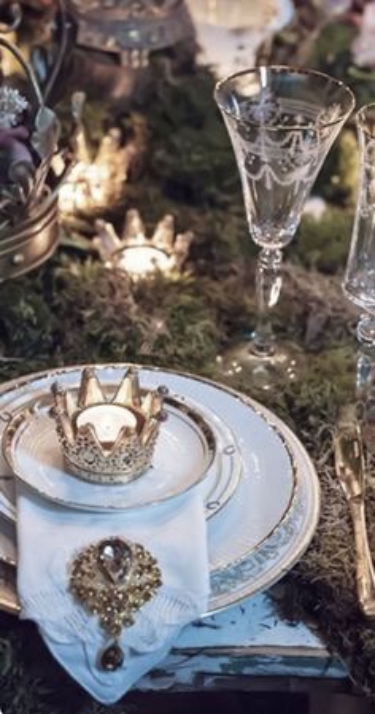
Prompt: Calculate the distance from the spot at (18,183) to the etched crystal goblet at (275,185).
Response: Approx. 0.5 feet.

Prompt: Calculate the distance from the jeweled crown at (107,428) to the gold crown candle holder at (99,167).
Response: Approx. 1.2 feet.

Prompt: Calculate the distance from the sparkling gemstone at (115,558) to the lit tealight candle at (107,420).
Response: Approx. 0.3 feet.

